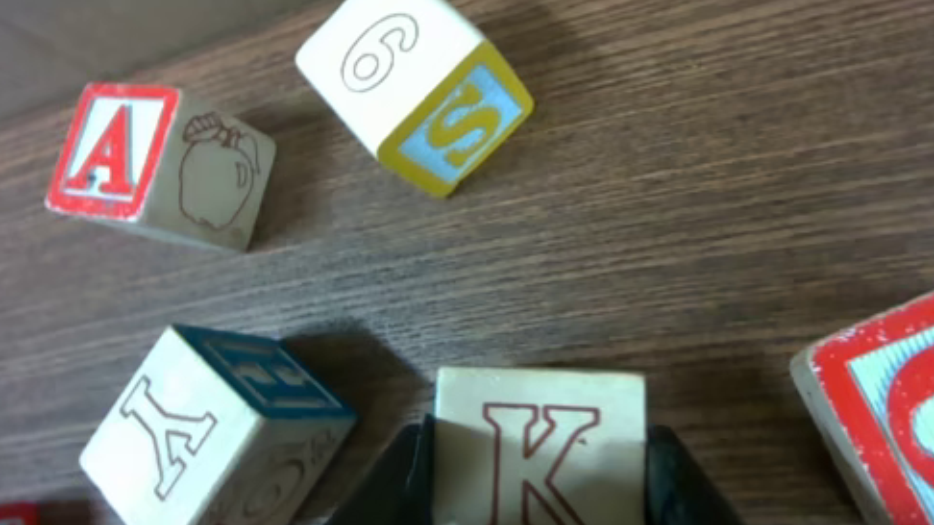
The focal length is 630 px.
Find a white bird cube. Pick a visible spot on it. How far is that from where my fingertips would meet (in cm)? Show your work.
Where the fingertips would meet: at (540, 457), depth ≈ 9.5 cm
White bird cube: at (404, 68), depth ≈ 11.4 cm
Ahead = object depth − fingertip depth = 11.4 − 9.5 = 1.9 cm
Right of the fingertips ≈ -2.5 cm
Down from the fingertips ≈ -6.4 cm
Total distance = √(ahead² + right² + down²) = √(1.9² + (-2.5)² + (-6.4)²) = 7.1 cm
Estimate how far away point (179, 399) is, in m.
0.109
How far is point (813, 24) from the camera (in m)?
0.126
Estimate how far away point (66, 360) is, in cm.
16.1
